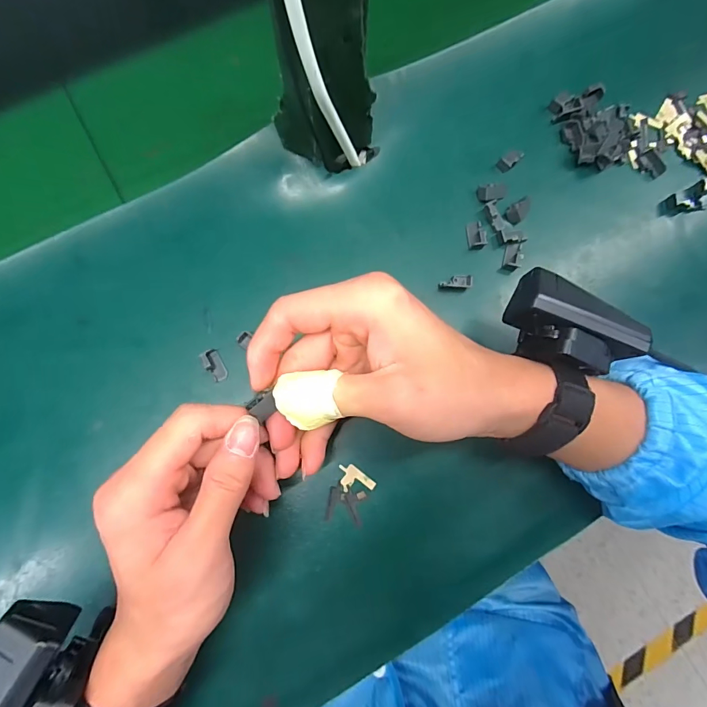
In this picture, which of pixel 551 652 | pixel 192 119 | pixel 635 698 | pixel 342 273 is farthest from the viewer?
pixel 635 698

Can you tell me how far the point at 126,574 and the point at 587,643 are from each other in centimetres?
47.4

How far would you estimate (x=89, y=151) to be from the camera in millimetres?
310

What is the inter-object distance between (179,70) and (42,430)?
29.6 centimetres

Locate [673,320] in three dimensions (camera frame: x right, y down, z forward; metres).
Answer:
(0.238, -0.024, 0.295)

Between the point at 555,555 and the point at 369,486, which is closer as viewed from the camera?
the point at 369,486

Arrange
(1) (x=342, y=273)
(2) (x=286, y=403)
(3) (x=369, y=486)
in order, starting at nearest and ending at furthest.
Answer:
(2) (x=286, y=403), (3) (x=369, y=486), (1) (x=342, y=273)

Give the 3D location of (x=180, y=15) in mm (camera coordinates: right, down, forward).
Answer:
(-229, -447, 525)

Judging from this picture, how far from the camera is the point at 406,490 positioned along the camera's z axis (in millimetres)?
272

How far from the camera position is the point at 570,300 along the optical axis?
20.8cm

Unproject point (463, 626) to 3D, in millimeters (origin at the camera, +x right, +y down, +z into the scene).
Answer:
(112, 278, 404)

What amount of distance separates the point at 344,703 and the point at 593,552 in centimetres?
81.5

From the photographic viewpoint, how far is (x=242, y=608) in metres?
0.254

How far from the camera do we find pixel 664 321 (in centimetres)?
29.5

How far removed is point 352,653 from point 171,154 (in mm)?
390

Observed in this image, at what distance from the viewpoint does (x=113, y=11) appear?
48.4cm

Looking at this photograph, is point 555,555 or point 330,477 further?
point 555,555

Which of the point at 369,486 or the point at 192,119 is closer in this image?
the point at 369,486

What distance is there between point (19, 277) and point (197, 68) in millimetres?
215

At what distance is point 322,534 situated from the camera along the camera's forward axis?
0.262 metres

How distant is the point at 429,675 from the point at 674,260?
43.3 centimetres

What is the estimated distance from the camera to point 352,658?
25.2 cm

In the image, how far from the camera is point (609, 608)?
3.073 feet
